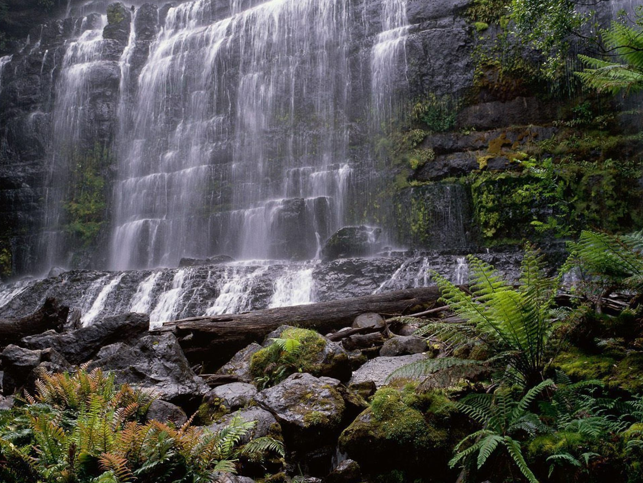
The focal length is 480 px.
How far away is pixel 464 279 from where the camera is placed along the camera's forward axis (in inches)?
361

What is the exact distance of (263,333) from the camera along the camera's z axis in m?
6.05

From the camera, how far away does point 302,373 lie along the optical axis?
13.0ft

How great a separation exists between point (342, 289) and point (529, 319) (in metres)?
6.72

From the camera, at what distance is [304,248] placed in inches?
542

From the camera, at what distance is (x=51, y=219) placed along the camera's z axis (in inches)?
722

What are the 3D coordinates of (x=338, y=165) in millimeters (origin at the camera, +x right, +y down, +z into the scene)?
(517, -2354, 14978)

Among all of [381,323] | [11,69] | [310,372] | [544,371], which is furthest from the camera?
[11,69]

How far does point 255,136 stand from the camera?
1656 cm

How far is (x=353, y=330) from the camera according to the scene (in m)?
5.90

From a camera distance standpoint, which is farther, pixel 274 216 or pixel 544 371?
pixel 274 216

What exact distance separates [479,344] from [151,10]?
22.6m

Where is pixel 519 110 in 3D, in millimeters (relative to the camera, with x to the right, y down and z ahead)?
(5376, -3571, 13306)

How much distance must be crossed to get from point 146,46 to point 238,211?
32.5 ft

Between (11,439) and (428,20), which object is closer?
(11,439)

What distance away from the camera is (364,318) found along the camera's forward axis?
6.26m

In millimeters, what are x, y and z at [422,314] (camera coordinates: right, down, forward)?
(1226, 880, 5891)

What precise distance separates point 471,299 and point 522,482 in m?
1.18

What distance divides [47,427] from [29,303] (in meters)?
10.9

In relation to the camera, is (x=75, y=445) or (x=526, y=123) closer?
(x=75, y=445)

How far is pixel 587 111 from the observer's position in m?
12.5

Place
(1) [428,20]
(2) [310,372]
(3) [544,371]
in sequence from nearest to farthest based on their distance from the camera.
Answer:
(3) [544,371], (2) [310,372], (1) [428,20]

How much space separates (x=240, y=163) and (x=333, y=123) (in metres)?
3.42
